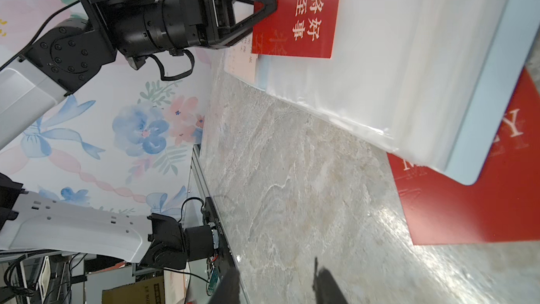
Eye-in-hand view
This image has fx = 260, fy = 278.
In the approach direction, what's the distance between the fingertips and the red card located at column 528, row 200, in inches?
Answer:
around 1.7 inches
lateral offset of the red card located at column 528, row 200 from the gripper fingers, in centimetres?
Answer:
right: 12.6 centimetres
